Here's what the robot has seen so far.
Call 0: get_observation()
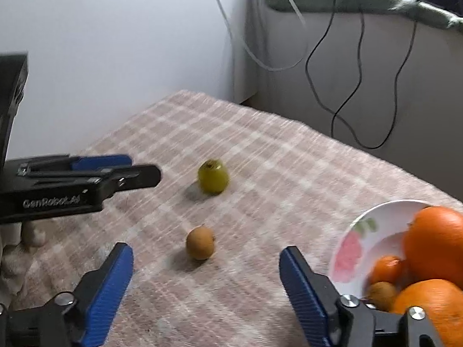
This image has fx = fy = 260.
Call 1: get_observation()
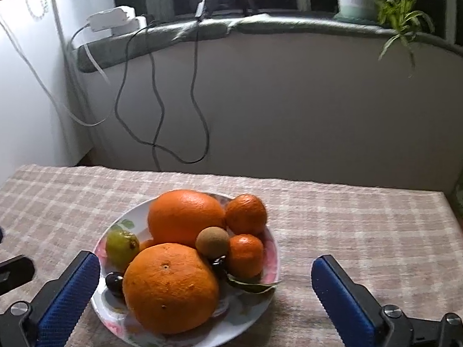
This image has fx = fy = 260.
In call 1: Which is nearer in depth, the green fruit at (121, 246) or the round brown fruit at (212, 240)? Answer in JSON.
{"value": "round brown fruit"}
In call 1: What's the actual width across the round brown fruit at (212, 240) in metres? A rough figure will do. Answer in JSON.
{"value_m": 0.03}
